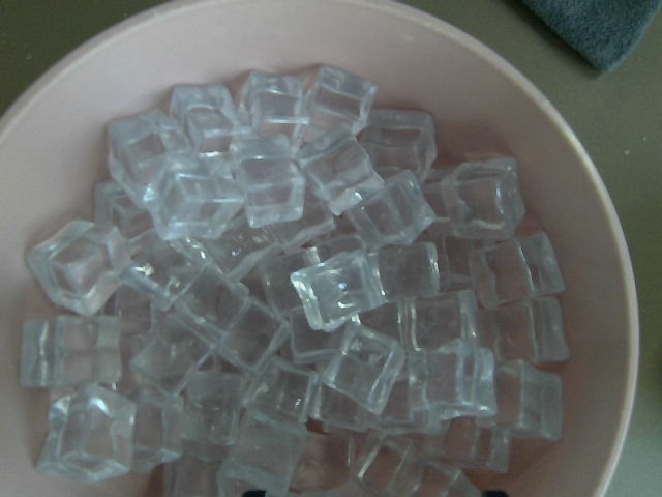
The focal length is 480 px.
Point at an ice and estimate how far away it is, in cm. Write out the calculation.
Pixel: (331, 290)
Edge pixels: (302, 306), (379, 273)
Span in pixels = sqrt((379 - 302)^2 + (306 - 273)^2) = 84 px
Real span: about 3.0 cm
Distance from the camera = focal length * real span / span in pixels = 480 * 3.0 / 84 = 17.1 cm
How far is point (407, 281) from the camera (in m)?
0.175
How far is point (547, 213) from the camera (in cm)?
16.6
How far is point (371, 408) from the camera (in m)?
0.176
